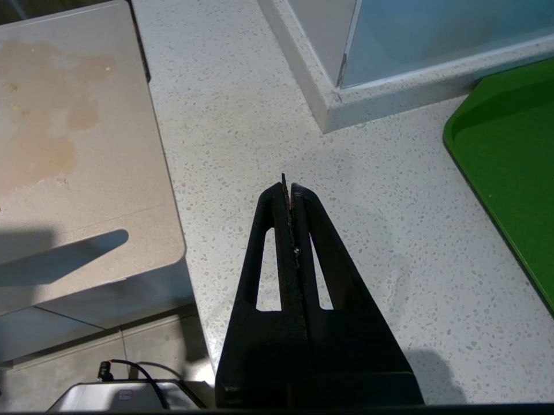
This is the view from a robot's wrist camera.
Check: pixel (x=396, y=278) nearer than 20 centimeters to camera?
no

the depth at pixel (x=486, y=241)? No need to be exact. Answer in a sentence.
Pixel (x=486, y=241) appears at a camera distance of 35 centimeters.

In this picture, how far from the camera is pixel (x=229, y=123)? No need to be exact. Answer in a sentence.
Measured from the camera, pixel (x=229, y=123) is 40 centimeters away.

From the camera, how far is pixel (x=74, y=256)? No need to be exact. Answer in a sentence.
In this image, the depth of pixel (x=74, y=256) is roughly 33 centimeters.

